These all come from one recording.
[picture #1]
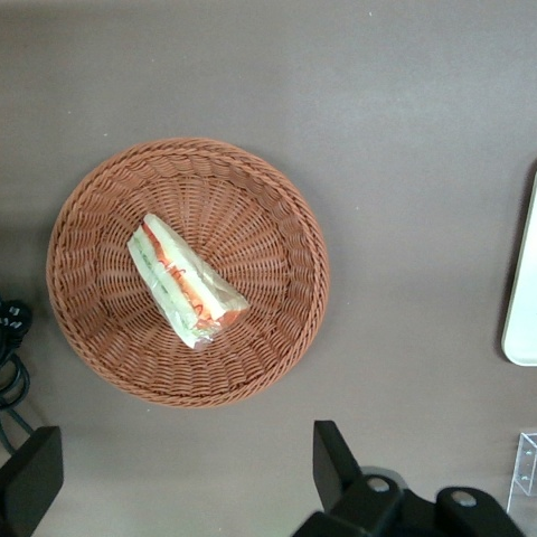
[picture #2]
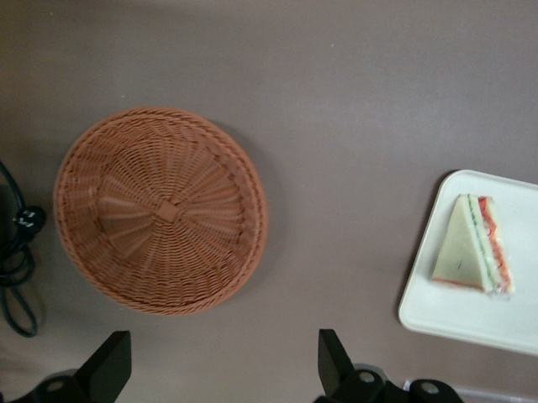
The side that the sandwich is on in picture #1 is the left.
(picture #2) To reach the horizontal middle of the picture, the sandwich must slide left.
